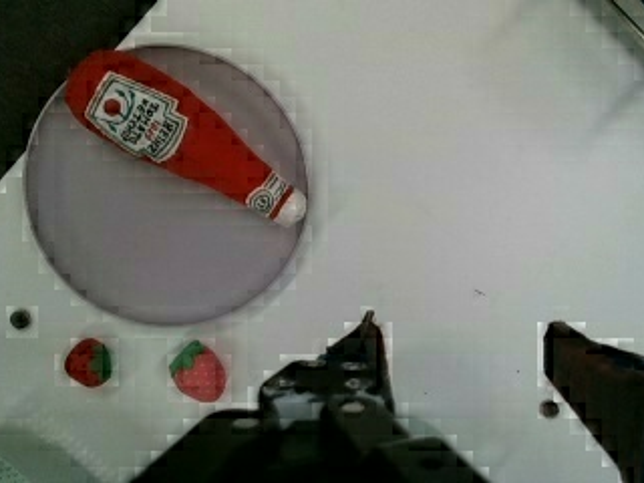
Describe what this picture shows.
A red toy-like ketchup bottle lies on a round grey plate on a white surface, with two strawberries below the plate and dark gripper fingers at the bottom and right.

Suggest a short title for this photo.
Ketchup bottle and two strawberries

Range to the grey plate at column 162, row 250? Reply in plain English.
Judging by eye, the grey plate at column 162, row 250 is 21.5 inches from the camera.

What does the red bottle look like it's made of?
It looks like soft fabric or plush, like a toy.

